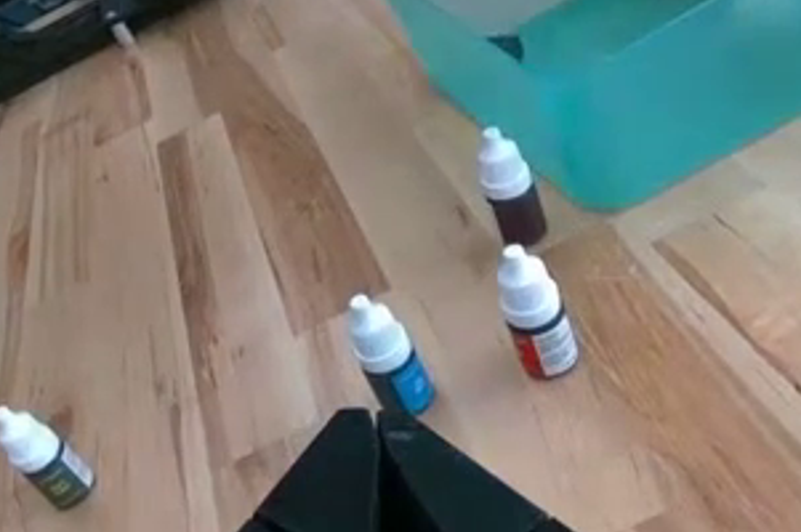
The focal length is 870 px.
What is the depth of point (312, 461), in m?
0.087
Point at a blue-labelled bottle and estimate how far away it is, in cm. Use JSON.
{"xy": [387, 357], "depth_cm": 27.4}
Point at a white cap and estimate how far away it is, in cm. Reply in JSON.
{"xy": [530, 293], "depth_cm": 26.1}
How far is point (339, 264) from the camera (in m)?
0.370
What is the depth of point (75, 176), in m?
0.553
